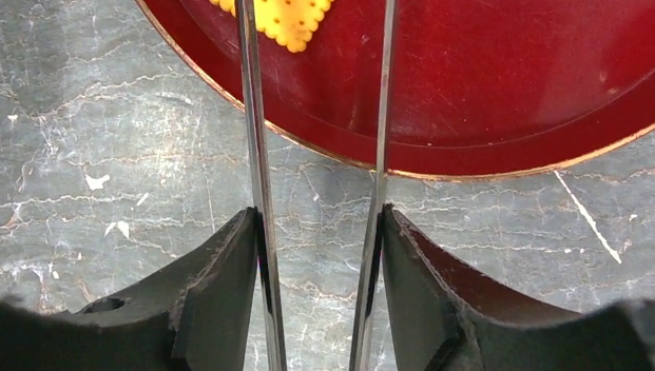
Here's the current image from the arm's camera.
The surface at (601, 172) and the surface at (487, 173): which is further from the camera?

The surface at (601, 172).

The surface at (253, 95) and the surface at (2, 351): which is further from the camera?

The surface at (253, 95).

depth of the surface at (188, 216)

About 0.215 m.

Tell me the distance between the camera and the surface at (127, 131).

About 0.206 m.

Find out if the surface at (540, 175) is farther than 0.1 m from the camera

Yes.

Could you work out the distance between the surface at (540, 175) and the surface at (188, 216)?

About 0.167 m.

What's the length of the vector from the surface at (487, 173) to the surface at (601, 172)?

About 0.070 m.

